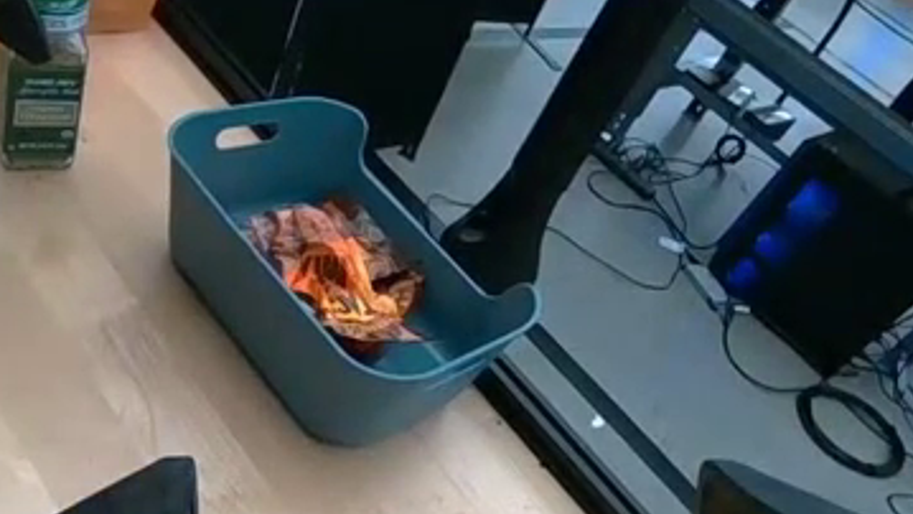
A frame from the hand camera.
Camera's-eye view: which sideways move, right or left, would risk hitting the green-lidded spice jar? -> Left.
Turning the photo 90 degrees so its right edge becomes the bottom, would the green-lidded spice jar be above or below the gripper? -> Above.
